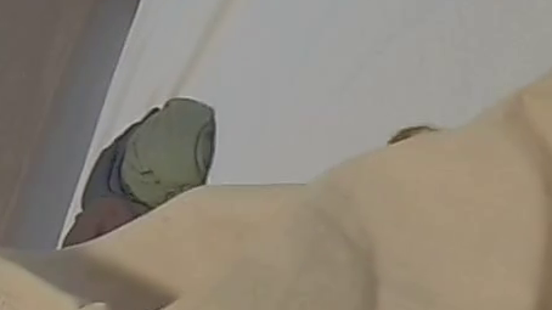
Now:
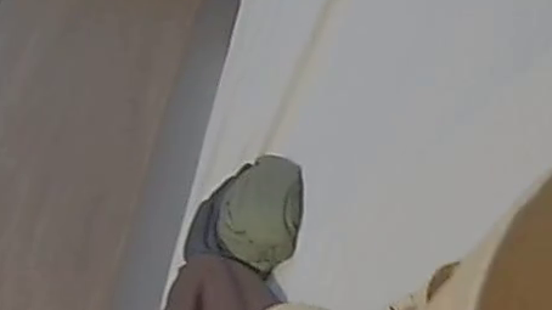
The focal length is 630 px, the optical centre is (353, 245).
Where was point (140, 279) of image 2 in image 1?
[32, 234]
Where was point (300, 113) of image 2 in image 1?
[215, 58]
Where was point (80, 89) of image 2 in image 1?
out of view
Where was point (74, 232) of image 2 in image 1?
out of view
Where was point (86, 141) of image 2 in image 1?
out of view
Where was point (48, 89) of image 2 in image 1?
out of view
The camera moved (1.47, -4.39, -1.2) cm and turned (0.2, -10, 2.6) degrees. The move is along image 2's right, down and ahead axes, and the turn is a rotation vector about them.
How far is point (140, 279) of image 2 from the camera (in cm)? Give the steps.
Same point in image 1: (32, 234)
Lens distortion: too large to triangulate
Depth ~ 106.0 cm
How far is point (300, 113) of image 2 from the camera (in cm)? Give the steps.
Same point in image 1: (215, 58)
Lens distortion: too large to triangulate
Depth ~ 62.1 cm
